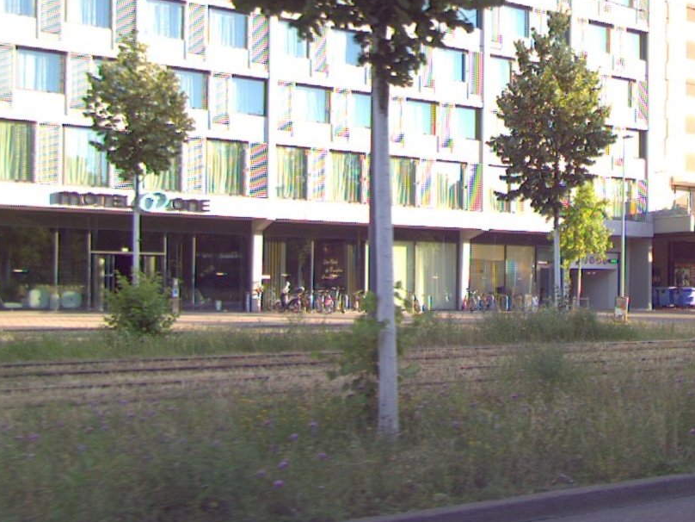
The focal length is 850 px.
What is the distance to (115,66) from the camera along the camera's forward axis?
16.1 meters

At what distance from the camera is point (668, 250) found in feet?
187

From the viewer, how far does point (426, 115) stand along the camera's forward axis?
1690 inches

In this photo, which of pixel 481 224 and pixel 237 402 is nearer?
pixel 237 402

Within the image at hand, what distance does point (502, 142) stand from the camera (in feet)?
68.3

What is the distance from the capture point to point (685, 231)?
55.1 metres

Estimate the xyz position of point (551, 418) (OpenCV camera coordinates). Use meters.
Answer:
(1.60, 1.18, 6.45)

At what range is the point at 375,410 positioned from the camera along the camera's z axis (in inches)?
249

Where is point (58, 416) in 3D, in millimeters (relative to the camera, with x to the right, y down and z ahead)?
(-2266, 1192, 7069)

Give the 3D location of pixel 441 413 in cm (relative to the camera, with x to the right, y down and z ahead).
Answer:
(75, 115, 659)

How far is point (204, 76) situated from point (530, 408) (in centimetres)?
3357

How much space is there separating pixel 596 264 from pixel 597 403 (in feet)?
153

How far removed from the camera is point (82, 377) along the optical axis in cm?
1072

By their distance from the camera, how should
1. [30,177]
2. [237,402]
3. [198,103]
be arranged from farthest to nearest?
[198,103], [30,177], [237,402]

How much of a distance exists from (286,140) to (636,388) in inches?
1296

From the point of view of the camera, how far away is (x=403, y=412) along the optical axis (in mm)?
6618

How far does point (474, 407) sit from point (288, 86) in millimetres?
34354

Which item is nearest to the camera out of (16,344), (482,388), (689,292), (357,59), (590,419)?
(357,59)

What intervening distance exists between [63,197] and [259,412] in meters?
30.9

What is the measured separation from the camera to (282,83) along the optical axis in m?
39.6

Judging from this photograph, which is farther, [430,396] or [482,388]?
[482,388]

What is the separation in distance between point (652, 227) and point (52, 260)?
178 feet
